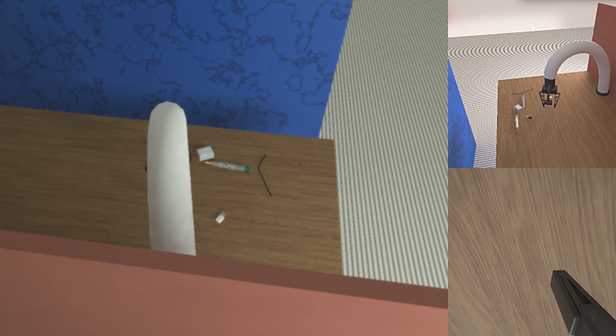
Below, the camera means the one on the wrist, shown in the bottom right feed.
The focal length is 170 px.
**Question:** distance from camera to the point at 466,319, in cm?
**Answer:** 14.3 cm.

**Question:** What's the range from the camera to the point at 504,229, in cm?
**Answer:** 11.0 cm.

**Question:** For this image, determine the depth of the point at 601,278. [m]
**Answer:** 0.142 m.

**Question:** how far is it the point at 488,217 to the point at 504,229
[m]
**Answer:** 0.014 m.

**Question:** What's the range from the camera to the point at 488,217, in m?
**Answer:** 0.104 m.

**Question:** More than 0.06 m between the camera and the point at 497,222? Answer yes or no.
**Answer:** Yes.

